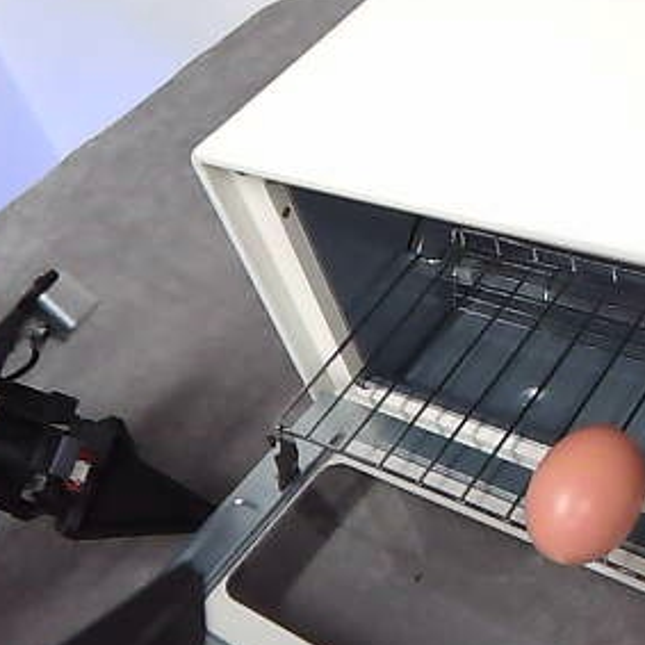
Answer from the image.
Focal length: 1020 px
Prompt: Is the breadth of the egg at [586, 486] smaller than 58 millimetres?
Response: Yes.

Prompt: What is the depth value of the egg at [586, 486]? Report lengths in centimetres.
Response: The camera is 39.8 centimetres from the egg at [586, 486].

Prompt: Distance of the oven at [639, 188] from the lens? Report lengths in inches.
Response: Roughly 13.7 inches from the viewpoint.

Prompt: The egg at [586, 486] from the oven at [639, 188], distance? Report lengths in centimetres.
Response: It comes to 12.0 centimetres.

